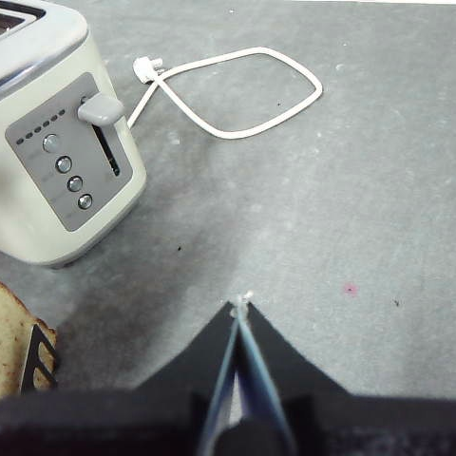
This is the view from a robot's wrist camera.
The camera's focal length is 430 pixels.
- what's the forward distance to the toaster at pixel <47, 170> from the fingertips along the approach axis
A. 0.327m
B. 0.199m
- B. 0.199m
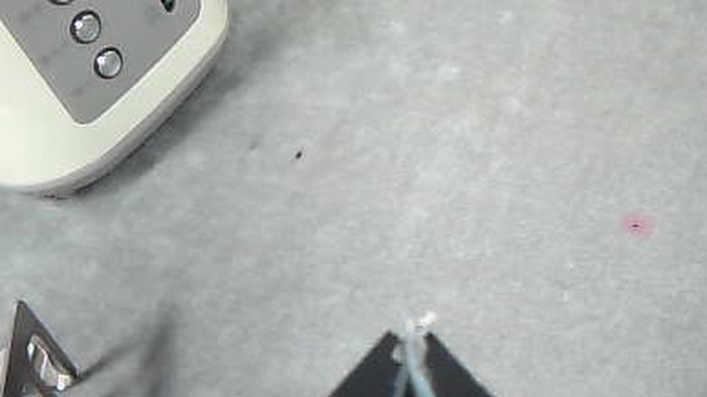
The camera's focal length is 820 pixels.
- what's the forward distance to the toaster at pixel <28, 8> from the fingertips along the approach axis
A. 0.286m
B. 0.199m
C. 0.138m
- B. 0.199m
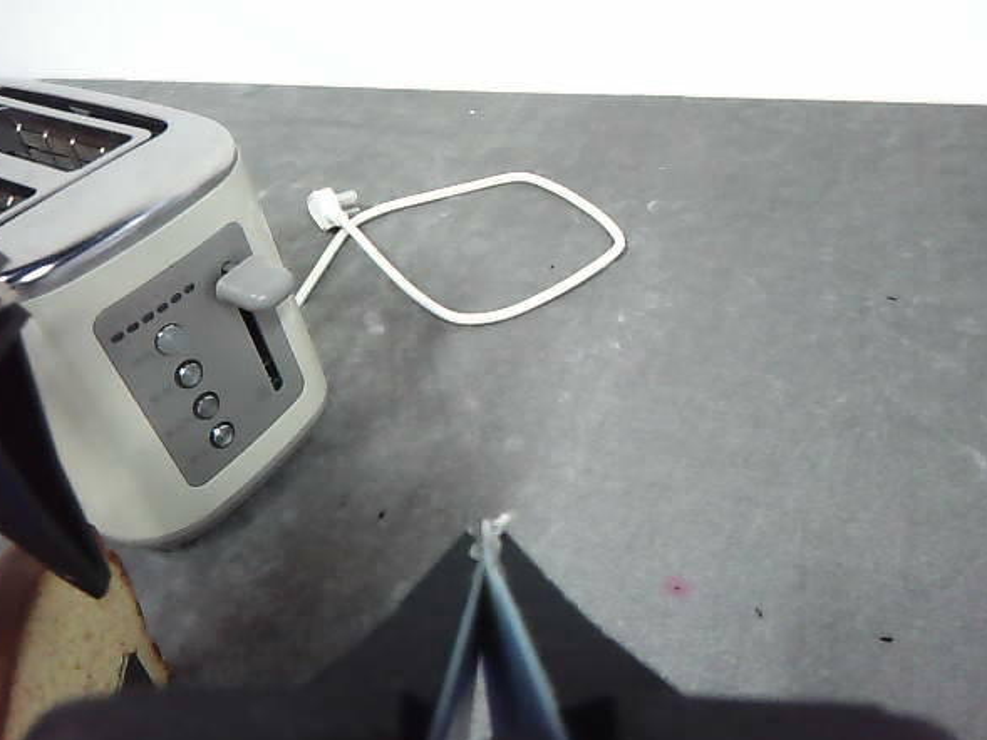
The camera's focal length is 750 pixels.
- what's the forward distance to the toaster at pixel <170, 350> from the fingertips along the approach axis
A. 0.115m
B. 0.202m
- B. 0.202m
